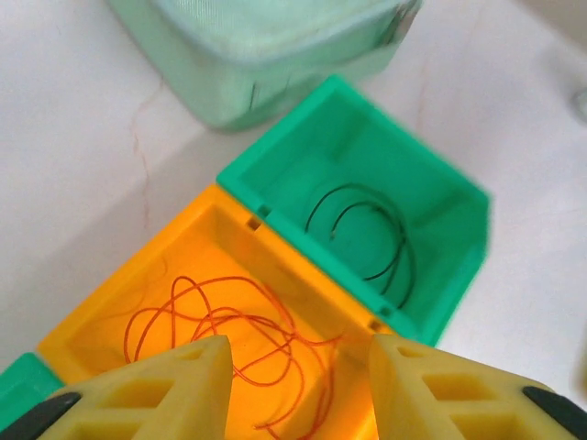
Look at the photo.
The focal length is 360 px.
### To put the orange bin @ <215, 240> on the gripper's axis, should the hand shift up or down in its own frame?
down

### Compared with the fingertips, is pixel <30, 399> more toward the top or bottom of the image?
bottom

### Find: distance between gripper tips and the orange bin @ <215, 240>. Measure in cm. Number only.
17.6

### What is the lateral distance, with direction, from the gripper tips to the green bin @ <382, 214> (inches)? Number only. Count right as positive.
2.8

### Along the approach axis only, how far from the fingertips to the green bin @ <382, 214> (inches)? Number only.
8.3

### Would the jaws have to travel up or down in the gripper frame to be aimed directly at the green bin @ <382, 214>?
down

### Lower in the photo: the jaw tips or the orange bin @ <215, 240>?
the jaw tips

